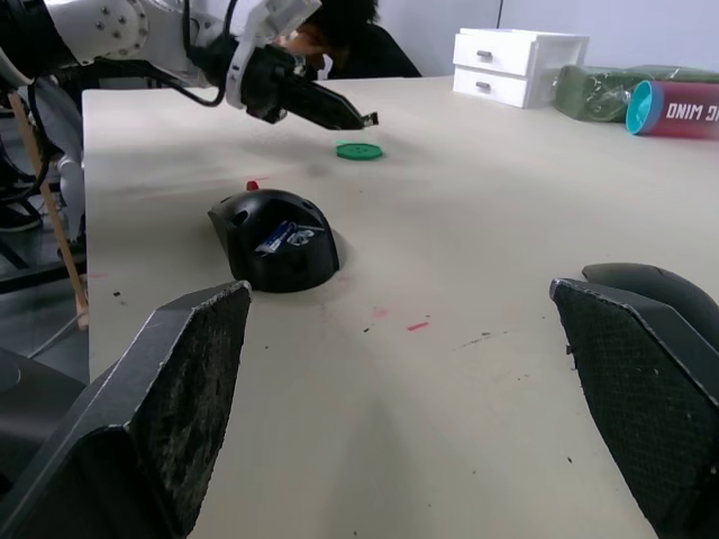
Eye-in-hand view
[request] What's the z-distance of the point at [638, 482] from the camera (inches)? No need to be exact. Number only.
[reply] 3
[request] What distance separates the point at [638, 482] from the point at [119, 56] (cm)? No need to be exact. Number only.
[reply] 42
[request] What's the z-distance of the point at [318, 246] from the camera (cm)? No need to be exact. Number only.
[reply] 24
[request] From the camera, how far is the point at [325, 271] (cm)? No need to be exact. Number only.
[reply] 25
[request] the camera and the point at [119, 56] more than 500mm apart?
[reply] No
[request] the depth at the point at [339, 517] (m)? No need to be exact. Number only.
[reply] 0.13
